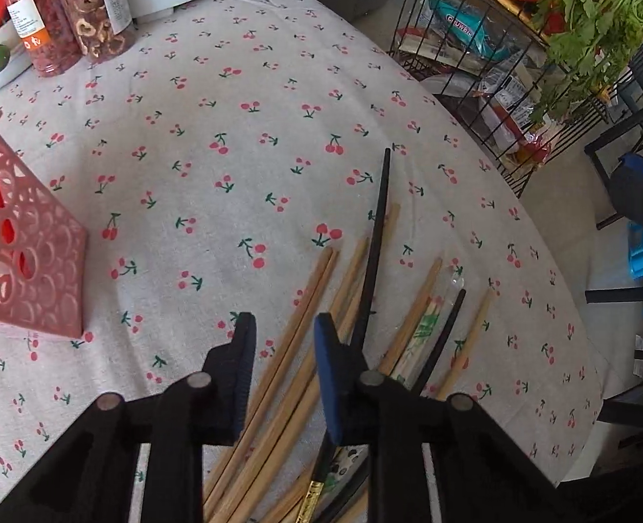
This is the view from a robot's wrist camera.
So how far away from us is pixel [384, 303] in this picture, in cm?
about 16.2 centimeters

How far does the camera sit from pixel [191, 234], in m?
about 0.152 meters

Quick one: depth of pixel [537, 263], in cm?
about 19.2 centimeters

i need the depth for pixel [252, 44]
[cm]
about 21.2 centimeters

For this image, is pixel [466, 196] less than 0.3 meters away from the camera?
yes

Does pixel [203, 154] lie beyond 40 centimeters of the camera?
no

